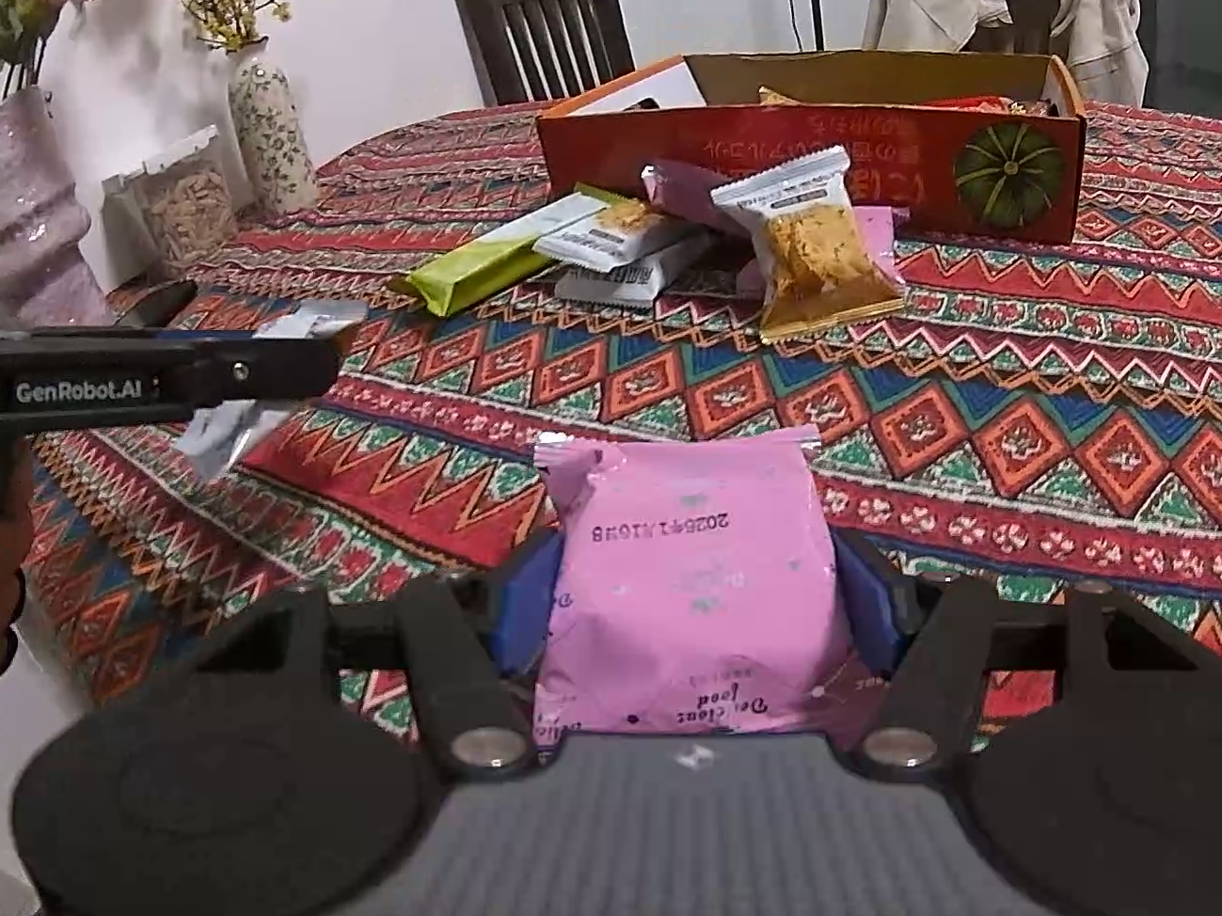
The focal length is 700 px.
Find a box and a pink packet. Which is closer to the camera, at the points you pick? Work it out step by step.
Box: at (970, 171), depth: about 33.6 cm
Pink packet: at (698, 612), depth: about 11.1 cm
Compare the depths: 11.1 < 33.6
Answer: pink packet
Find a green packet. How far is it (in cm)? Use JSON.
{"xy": [495, 260], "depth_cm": 35.8}
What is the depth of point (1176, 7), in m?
1.697
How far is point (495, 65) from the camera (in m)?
1.004
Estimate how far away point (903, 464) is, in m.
0.219
